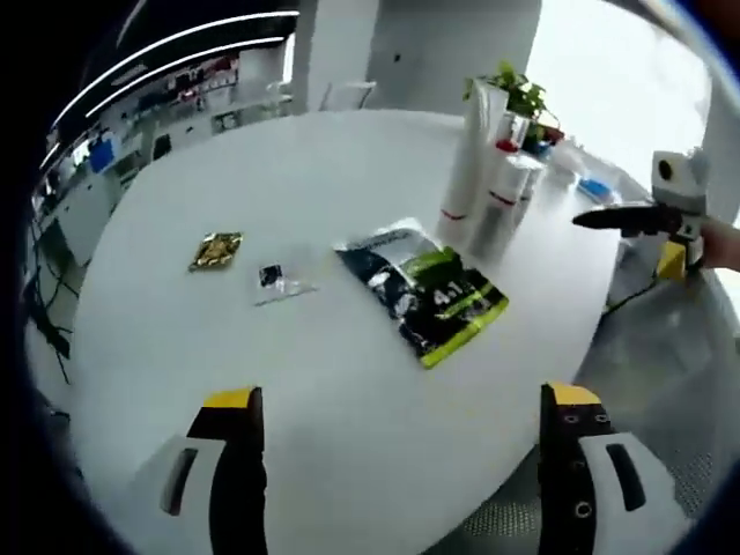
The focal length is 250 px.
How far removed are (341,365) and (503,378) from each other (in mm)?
132

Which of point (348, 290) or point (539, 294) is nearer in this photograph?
point (348, 290)

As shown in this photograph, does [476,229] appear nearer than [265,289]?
No

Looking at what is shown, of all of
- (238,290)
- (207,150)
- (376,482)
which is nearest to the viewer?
(376,482)

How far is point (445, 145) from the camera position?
2.052ft

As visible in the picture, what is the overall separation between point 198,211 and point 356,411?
37.4cm

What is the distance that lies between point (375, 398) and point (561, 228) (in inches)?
17.84

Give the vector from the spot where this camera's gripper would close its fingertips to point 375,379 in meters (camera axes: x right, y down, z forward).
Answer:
(-0.011, 0.019, 0.046)

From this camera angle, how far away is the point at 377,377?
172mm

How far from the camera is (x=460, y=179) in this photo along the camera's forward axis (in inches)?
9.27

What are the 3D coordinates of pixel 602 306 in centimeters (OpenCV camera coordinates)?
(30.2, 3.2, 25.8)

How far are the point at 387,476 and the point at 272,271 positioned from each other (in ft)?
0.69

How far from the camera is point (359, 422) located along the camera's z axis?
14.7 cm

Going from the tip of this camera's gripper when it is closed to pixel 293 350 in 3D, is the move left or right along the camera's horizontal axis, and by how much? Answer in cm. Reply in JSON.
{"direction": "left", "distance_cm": 7.6}

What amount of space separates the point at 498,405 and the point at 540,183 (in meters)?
0.65

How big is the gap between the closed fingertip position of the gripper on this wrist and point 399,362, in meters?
0.06

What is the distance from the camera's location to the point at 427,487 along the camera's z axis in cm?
12.0

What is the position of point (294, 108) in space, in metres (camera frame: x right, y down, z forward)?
(-1.130, -1.996, 2.071)

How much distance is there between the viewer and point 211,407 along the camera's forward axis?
7.1 centimetres

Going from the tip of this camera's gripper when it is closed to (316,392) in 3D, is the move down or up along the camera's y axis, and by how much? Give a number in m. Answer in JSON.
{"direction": "down", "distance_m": 0.026}

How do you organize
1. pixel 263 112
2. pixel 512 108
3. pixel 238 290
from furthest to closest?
pixel 263 112 > pixel 512 108 > pixel 238 290

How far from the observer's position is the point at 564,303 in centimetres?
25.0

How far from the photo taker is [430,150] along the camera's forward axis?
1.819 feet

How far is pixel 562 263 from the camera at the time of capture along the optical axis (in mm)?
307

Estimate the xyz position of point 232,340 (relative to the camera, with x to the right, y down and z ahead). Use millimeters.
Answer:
(-135, 47, 169)

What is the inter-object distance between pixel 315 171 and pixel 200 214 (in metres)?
0.21

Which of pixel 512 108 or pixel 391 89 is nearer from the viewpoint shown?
pixel 512 108
